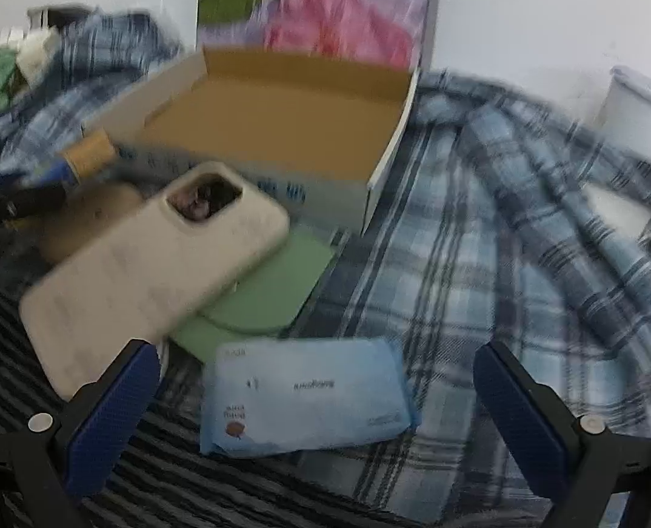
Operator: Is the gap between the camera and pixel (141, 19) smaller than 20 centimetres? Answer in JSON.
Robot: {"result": false}
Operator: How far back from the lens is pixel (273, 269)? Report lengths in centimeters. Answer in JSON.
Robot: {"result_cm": 19.4}
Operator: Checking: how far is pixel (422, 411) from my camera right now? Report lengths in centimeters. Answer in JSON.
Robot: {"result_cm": 15.7}
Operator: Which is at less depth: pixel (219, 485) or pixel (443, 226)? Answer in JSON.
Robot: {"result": "pixel (219, 485)"}
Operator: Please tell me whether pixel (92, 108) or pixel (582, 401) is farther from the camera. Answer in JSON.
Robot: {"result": "pixel (92, 108)"}
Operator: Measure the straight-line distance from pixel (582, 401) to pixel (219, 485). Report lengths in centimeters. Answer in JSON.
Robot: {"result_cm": 18.1}
